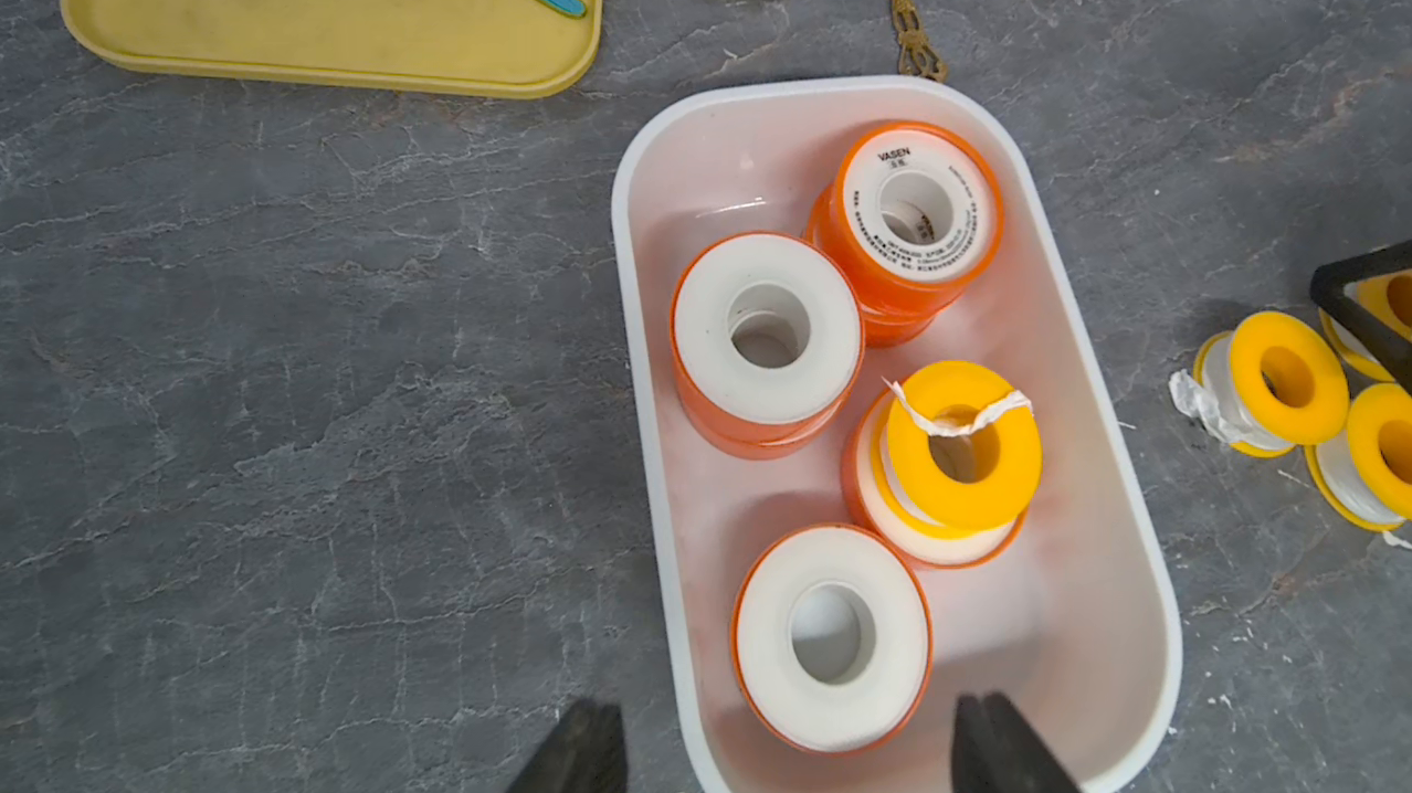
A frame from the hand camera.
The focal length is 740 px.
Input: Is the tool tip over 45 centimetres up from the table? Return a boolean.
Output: false
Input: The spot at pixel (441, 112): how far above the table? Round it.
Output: 0 centimetres
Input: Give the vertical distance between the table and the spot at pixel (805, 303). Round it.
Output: 5 centimetres
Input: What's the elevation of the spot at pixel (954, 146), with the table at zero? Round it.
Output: 5 centimetres
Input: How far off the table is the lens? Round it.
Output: 30 centimetres
